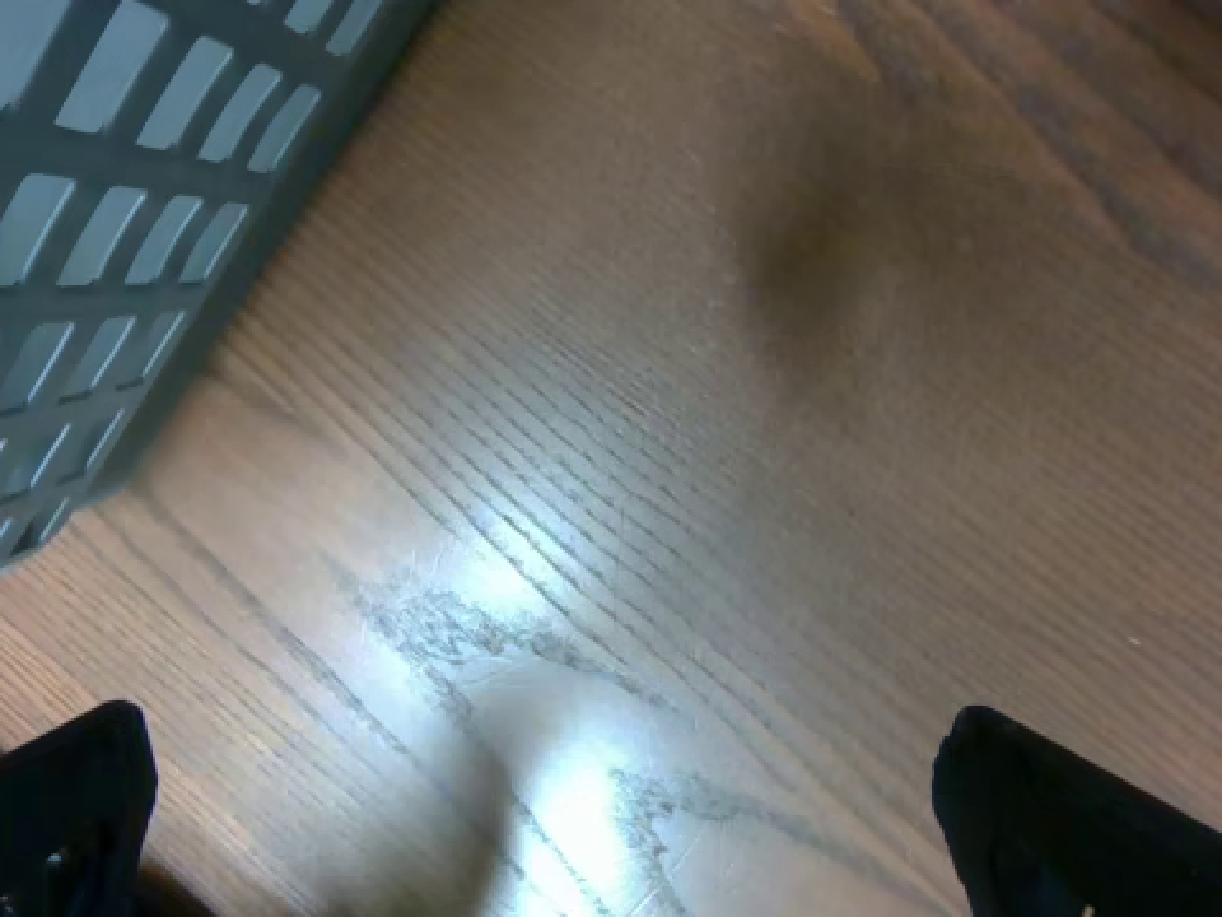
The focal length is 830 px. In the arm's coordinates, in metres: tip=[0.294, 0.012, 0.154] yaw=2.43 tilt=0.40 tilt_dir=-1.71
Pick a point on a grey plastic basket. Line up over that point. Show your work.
Grey plastic basket: pixel (19, 177)
Going straight down, the gripper lands at: (657, 504)
Offset right in the picture ~ -0.103 m
Offset up in the picture ~ 0.076 m
Picture right, in the arm's axes = (cos(yaw), sin(yaw)) = (cos(2.43), sin(2.43)) = (-0.757, 0.653)
Picture up, in the arm's axes = (-sin(yaw), cos(yaw)) = (-0.653, -0.757)
Move = offset right * picture right + offset up * picture up = -0.103 * (-0.757, 0.653) + 0.076 * (-0.653, -0.757) = (0.028, -0.125) m
Target = tip + move = (0.294, 0.012) + (0.028, -0.125) = (0.322, -0.113) m
Length of the move = sqrt(0.028**2 + (-0.125)**2) = 0.128 m
Lined up already (within 0.02 m)? 0.128 >= 0.02, so no
